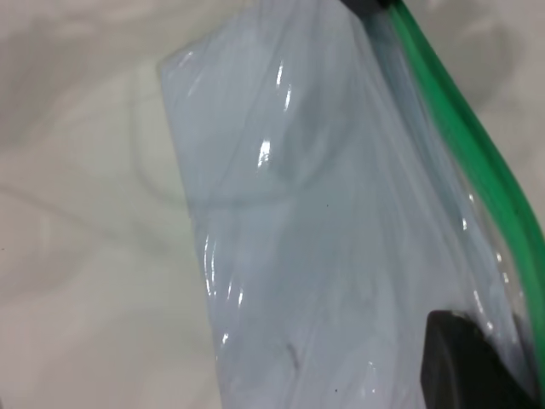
Q1. distance from camera to the spot at pixel (243, 302), in mm? Answer in a sentence.
A1. The distance between the camera and the spot at pixel (243, 302) comes out to 315 mm.

Q2. From this vantage point, how far off is the spot at pixel (275, 119), in mm? Answer in a sentence.
A2. In camera coordinates, the spot at pixel (275, 119) has a depth of 337 mm.

Q3. Find the distance between the spot at pixel (275, 119) and the spot at pixel (243, 302). (in mm) Answer in a sentence.
A3. The estimated distance from the spot at pixel (243, 302) to the spot at pixel (275, 119) is 119 mm.

Q4. Estimate how far from the lens the spot at pixel (197, 338) is. (in mm) Answer in a sentence.
A4. The depth at the spot at pixel (197, 338) is 319 mm.

Q5. What distance is there between the spot at pixel (73, 77) and the spot at pixel (318, 193), in mm? Answer in a sentence.
A5. The actual distance between the spot at pixel (73, 77) and the spot at pixel (318, 193) is close to 240 mm.

Q6. The spot at pixel (146, 167) and the spot at pixel (73, 77): how much farther off is the second one, in mm? Answer in a sentence.
A6. The front-to-back separation from the spot at pixel (146, 167) back to the spot at pixel (73, 77) is 56 mm.

Q7. Give me the depth of the spot at pixel (318, 193). (in mm) Tell me briefly.
A7. The depth of the spot at pixel (318, 193) is 316 mm.

Q8. Quick check: how far is the spot at pixel (197, 338) from the spot at pixel (31, 117), in mm? Answer in a sentence.
A8. Going straight from the spot at pixel (197, 338) to the spot at pixel (31, 117) covers 243 mm.

